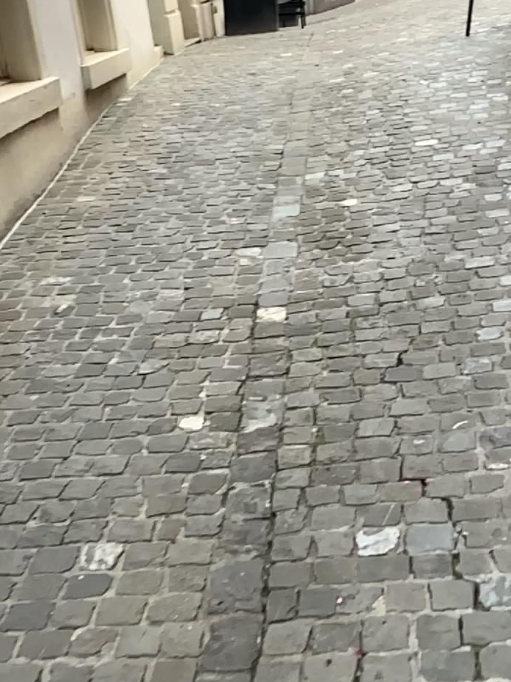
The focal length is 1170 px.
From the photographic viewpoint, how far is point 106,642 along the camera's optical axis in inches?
95.1

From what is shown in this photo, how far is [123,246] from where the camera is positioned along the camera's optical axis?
4815mm

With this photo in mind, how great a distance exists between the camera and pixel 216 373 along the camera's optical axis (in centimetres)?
356

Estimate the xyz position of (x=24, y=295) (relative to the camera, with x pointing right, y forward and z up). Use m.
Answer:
(-0.87, 4.38, 0.17)

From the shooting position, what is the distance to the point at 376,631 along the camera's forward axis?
2320 mm

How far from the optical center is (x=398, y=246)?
14.3 ft

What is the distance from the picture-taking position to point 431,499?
2.72 m

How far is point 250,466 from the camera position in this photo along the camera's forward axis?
3012 mm

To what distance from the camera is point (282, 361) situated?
11.7 ft

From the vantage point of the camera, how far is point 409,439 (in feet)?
9.86
